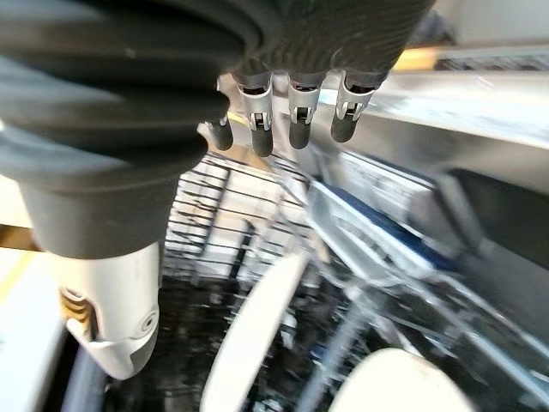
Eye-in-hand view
Looking at pixel 511,383 and pixel 478,243, the camera sits closer to pixel 511,383.
Seen from the camera, pixel 145,196 lies at a depth of 6cm.
Pixel 86,223 sits 6cm from the camera.
From the lens, pixel 133,84 is about 5cm away.
Measured in 3D, the distance from pixel 133,84 to pixel 478,243 is 19cm.
Seen from the camera, pixel 455,192 lies further off than pixel 83,314 by about 8cm.
The distance from pixel 83,314 to pixel 145,196 is 5cm.
Taking depth into account, pixel 511,383 and pixel 86,223 are 18cm apart.
